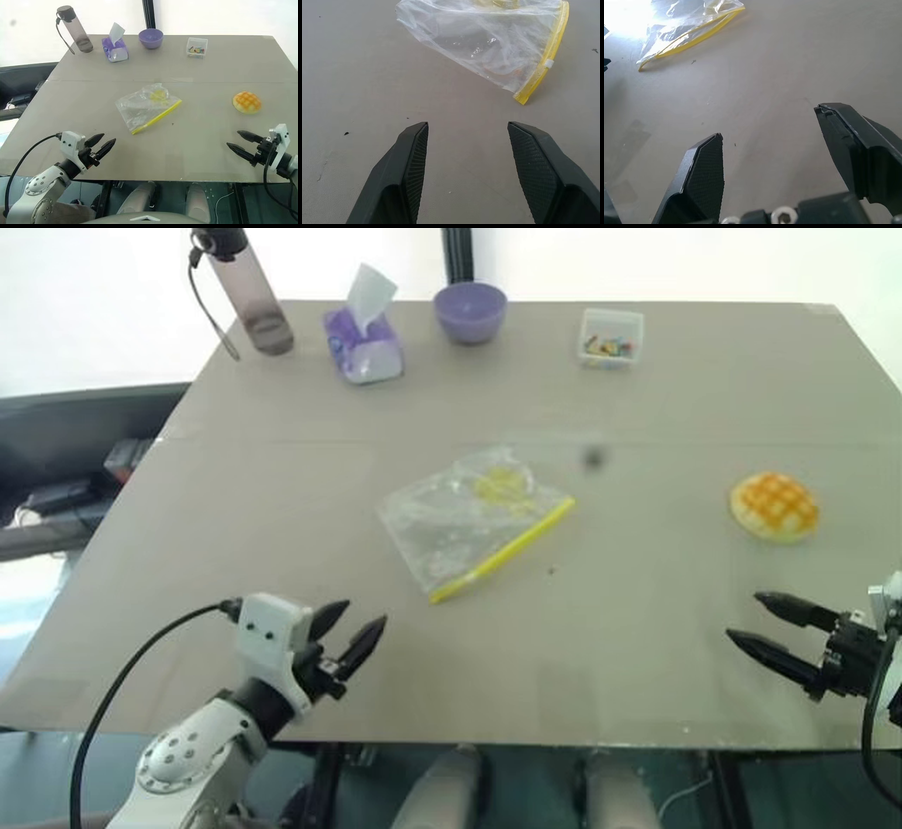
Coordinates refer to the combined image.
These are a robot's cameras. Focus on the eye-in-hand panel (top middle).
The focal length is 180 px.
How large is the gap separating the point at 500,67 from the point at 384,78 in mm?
109

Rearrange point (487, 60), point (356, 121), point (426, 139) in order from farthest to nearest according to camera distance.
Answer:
1. point (487, 60)
2. point (356, 121)
3. point (426, 139)

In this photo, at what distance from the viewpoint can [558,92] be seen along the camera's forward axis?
0.162 meters

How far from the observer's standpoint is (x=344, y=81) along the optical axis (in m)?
0.159

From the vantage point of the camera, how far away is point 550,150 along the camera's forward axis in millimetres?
67

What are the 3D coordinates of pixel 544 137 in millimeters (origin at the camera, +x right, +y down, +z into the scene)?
(38, 10, 74)

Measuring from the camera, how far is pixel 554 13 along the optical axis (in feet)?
0.747

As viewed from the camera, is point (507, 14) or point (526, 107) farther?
point (507, 14)

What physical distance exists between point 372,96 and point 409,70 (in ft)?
0.139

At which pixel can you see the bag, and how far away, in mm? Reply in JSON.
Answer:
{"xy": [488, 42], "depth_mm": 192}

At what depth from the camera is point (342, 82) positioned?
15.8 cm

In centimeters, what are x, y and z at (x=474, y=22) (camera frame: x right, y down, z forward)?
(2.5, -10.2, 20.7)

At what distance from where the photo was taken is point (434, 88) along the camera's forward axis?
163 millimetres

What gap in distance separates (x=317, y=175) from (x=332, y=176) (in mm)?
11

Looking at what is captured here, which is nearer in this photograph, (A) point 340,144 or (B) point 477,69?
(A) point 340,144

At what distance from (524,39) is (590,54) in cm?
7.2

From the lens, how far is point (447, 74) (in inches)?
6.89

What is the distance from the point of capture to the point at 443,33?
0.653ft
